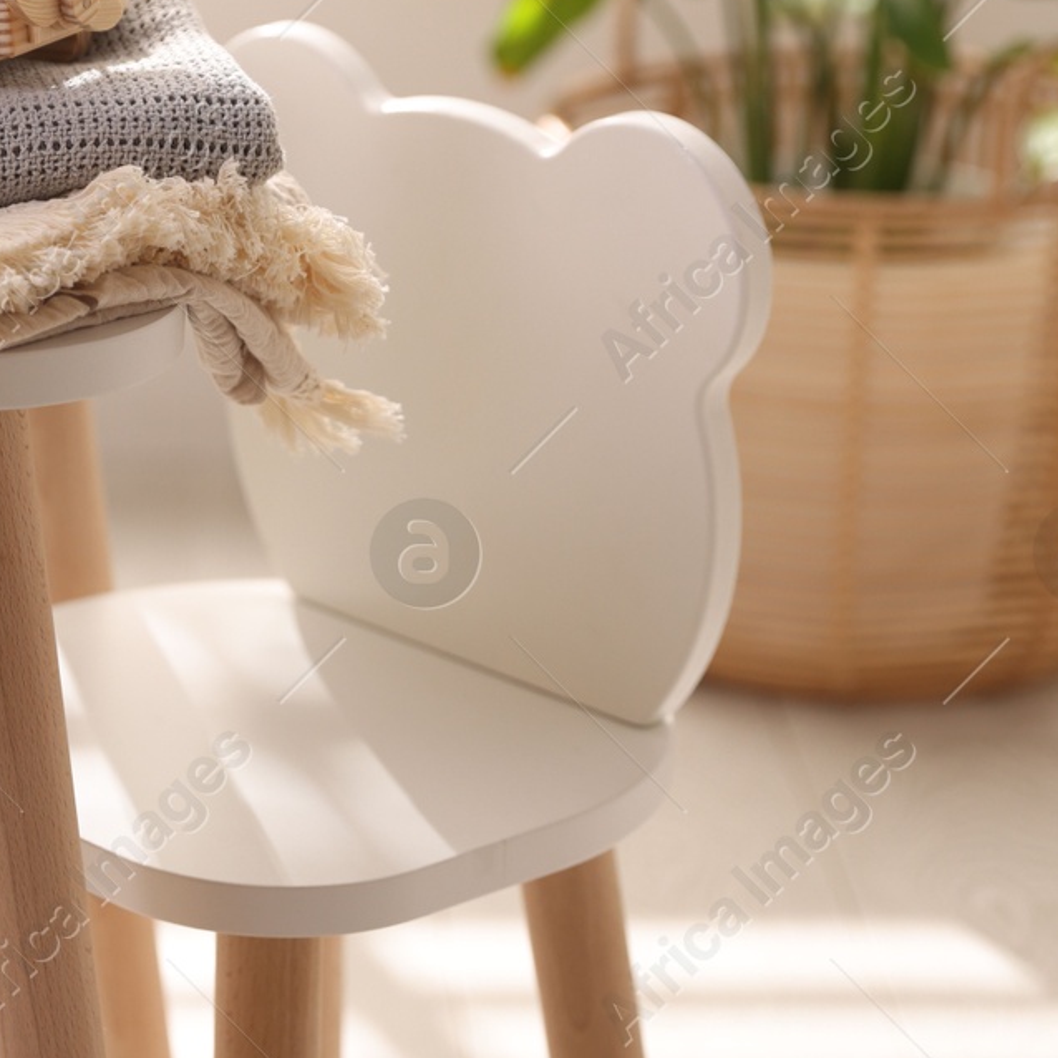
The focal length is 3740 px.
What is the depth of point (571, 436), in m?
1.230
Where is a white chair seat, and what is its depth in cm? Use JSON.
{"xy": [307, 780], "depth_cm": 118.6}
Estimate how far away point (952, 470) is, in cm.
196.8
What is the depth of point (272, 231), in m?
1.058
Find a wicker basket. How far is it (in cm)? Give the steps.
Position in the image: (947, 405)
Opposite edges: (904, 692), (1010, 72)
Span in the image = √((1010 - 904)² + (692 - 72)²) = 629 px
Real span ≈ 33.3 cm
Depth = focal length × real span / span in the image = 3740 × 33.3 / 629 = 198.0 cm
